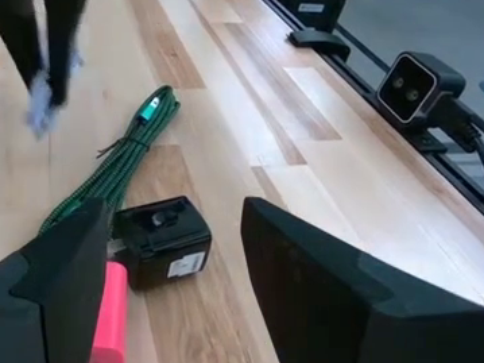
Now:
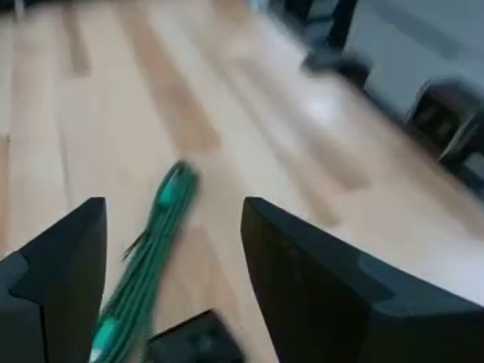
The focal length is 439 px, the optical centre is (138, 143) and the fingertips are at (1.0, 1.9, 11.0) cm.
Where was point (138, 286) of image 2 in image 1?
[112, 177]
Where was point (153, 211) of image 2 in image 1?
[132, 123]
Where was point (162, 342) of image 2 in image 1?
[129, 216]
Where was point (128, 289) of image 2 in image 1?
[102, 178]
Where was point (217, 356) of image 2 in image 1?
[184, 232]
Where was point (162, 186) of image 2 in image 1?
[143, 106]
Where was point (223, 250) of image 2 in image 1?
[195, 168]
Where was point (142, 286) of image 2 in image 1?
[116, 177]
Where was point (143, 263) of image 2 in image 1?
[119, 160]
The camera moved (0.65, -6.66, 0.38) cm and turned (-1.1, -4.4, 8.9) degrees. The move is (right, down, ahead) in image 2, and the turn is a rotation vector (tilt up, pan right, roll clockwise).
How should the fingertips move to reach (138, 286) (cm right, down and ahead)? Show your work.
In image 1: (112, 177)
Lens distortion: small
Without the rotation = (112, 177) rotated by (1.1, 4.4, -8.9) degrees = (151, 170)
Disparity in y = 170 - 286 = -116 px
Pixels from centre = 170 - 143 = 27 px
Depth = (focal length * move down - pixels from centre * move ahead) / disparity = (439 * (-6.66) - 27 * 0.38) / (-116) = (-2923.74 - 10.26) / (-116) = -2934 / (-116) = 25.3 cm
Right of the camera = (x - centre x) * depth / focal length = (138 - 138) * 25.3 / 439 = 0.0 cm
Down from the camera = (y - centre y) * depth / focal length = (286 - 143) * 25.3 / 439 = 8.2 cm
Offset = (right, down, depth) - fingertips = (0.0, 8.2, 25.3) - (1.0, 1.9, 11.0) = (-1.0, 6.3, 14.3) cm
If I closed now, would that point be between the fingertips? no
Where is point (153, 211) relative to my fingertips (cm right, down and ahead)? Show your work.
In image 1: (132, 123)
Lens distortion: small
Without the rotation = (132, 123) rotated by (1.1, 4.4, -8.9) degrees = (162, 113)
Disparity in y = 113 - 211 = -98 px
Pixels from centre = 113 - 143 = -30 px
Depth = (focal length * move down - pixels from centre * move ahead) / disparity = (439 * (-6.66) - (-30) * 0.38) / (-98) = (-2923.74 - (-11.4)) / (-98) = -2912.34 / (-98) = 29.7 cm
Right of the camera = (x - centre x) * depth / focal length = (153 - 138) * 29.7 / 439 = 1.0 cm
Down from the camera = (y - centre y) * depth / focal length = (211 - 143) * 29.7 / 439 = 4.6 cm
Offset = (right, down, depth) - fingertips = (1.0, 4.6, 29.7) - (1.0, 1.9, 11.0) = (0.0, 2.7, 18.7) cm
If I closed now, would that point be between the fingertips? no
